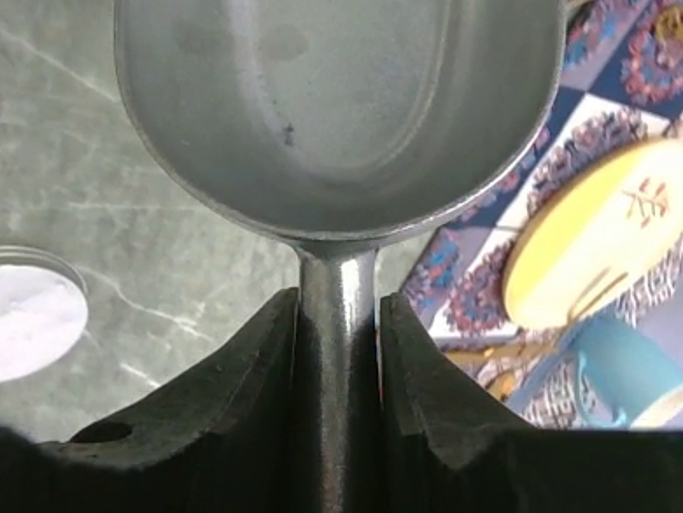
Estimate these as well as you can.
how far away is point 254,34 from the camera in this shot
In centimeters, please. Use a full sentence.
Point 254,34 has a depth from the camera of 14.4 cm.
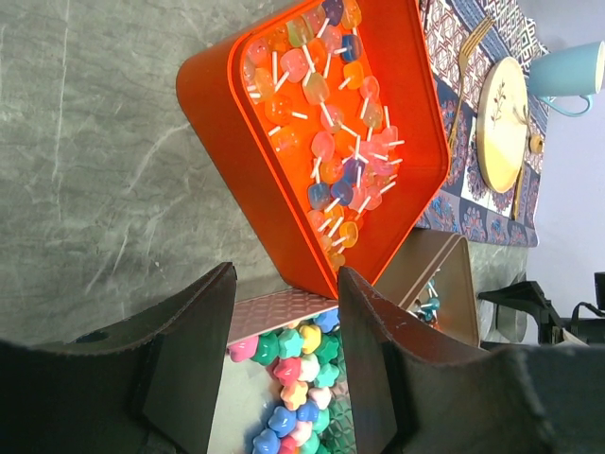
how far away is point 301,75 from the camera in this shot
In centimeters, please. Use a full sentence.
Point 301,75 has a depth from the camera of 26.5 cm.
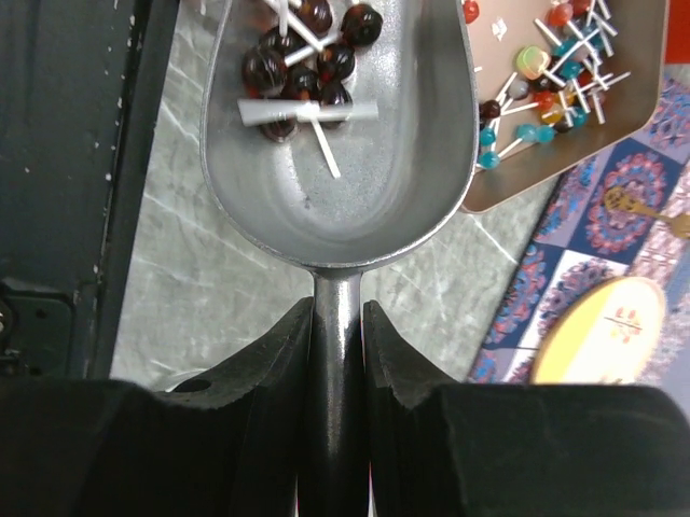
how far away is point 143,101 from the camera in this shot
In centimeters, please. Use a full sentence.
Point 143,101 has a depth from the camera of 23.2 cm.
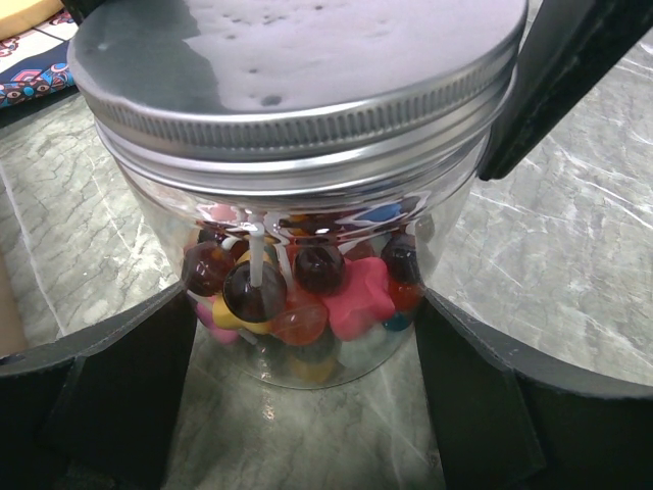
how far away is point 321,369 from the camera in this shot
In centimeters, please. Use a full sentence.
Point 321,369 has a depth from the camera of 11.9 cm.
